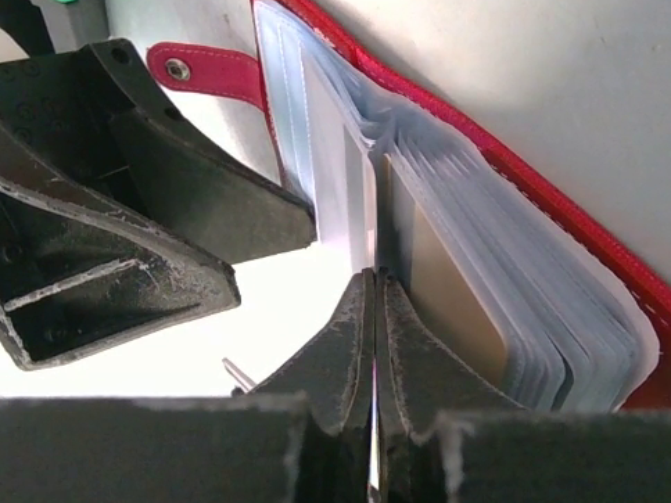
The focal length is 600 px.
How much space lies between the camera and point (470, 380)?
8.3 centimetres

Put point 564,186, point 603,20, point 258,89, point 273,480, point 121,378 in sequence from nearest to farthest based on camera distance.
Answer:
point 273,480 → point 603,20 → point 564,186 → point 258,89 → point 121,378

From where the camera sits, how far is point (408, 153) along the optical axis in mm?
122

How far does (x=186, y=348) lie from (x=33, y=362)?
0.660 m

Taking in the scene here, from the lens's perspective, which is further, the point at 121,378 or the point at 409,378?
the point at 121,378

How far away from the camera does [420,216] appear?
0.118 m

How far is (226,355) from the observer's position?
776 mm

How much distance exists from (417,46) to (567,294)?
0.202 ft

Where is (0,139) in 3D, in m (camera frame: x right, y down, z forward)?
(-0.103, -0.035, 0.191)

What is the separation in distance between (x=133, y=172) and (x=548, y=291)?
19.5 centimetres

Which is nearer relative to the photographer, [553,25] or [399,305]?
[553,25]

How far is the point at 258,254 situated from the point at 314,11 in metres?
0.104

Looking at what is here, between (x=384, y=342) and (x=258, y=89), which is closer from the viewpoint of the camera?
(x=384, y=342)

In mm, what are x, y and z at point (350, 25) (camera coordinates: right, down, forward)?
(4, -56, 145)

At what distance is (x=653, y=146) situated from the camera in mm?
82

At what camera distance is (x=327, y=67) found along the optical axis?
5.72 inches

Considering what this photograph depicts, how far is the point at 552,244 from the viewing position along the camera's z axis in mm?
100

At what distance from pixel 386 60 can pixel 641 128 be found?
0.225 feet

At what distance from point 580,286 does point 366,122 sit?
0.059 m

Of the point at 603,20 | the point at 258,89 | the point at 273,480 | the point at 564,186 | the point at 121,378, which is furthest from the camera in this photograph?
the point at 121,378

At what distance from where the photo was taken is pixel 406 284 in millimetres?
133

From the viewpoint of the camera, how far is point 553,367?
0.298 ft

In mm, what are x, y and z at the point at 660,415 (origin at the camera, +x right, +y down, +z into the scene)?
(18, 9, 32)
